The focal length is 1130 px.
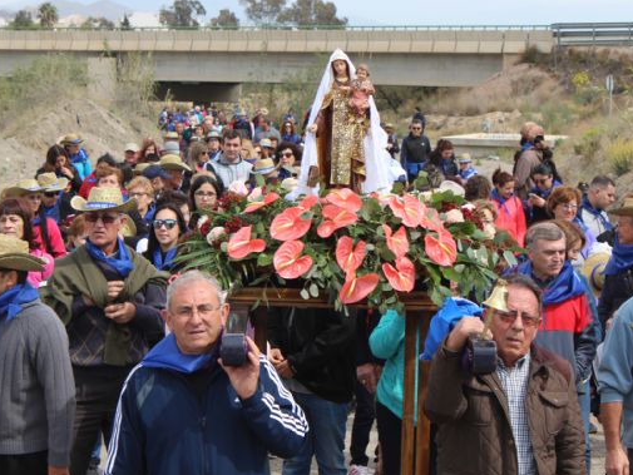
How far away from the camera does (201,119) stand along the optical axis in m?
33.6

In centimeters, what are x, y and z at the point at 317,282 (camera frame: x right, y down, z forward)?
(1, 21, 531)

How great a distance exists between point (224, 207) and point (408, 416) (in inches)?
56.2

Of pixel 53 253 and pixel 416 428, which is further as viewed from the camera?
pixel 53 253

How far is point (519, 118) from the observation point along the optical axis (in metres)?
43.8

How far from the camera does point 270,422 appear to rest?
3934mm

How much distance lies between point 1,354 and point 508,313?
2.40m

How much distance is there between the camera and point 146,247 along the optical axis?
8.14m

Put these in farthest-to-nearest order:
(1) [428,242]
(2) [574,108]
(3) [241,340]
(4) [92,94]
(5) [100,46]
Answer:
(5) [100,46] > (2) [574,108] > (4) [92,94] > (1) [428,242] > (3) [241,340]

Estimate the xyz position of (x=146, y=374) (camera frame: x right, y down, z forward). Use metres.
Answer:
(-0.61, 0.49, 4.06)

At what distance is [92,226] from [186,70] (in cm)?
4926

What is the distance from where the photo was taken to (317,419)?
601 cm

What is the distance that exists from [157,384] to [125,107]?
28479 mm

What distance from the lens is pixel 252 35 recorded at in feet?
172

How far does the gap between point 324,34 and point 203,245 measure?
153ft

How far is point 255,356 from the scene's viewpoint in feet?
12.7

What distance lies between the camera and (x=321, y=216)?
18.1 ft

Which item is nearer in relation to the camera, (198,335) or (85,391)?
(198,335)

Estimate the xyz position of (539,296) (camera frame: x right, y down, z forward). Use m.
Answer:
(0.88, 0.23, 4.46)

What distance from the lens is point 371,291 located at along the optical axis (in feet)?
17.2

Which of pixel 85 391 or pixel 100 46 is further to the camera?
pixel 100 46

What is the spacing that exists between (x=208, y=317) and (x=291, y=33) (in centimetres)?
4881

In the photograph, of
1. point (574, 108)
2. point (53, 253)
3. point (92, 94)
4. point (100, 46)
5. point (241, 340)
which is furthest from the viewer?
point (100, 46)
